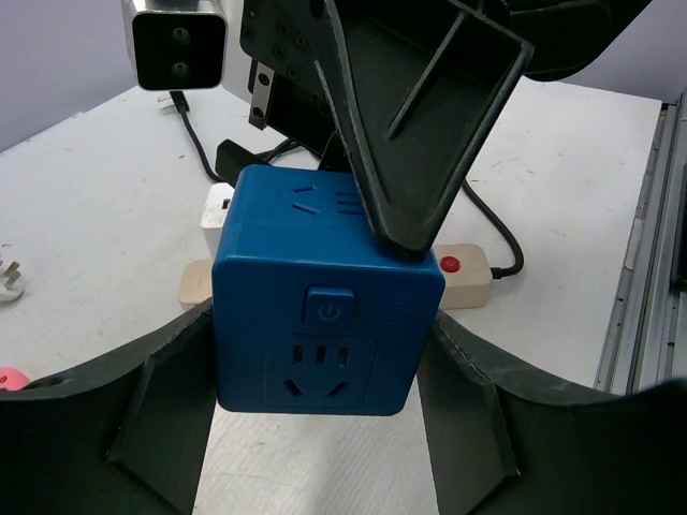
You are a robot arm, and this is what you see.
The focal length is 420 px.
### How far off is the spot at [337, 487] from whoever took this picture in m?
approx. 0.260 m

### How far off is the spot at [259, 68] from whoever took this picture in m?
approx. 0.188 m

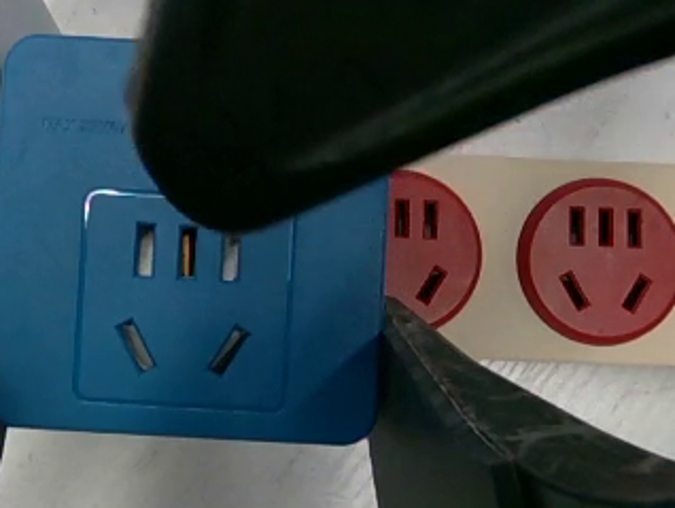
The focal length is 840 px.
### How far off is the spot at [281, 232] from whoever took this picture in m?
approx. 0.125 m

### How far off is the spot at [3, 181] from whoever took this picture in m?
approx. 0.119 m

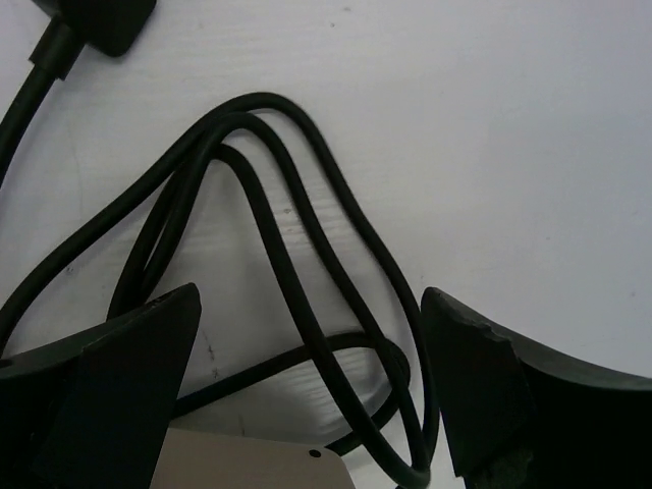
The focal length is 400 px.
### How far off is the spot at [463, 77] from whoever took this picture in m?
approx. 0.199 m

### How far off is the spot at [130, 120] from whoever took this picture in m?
approx. 0.163 m

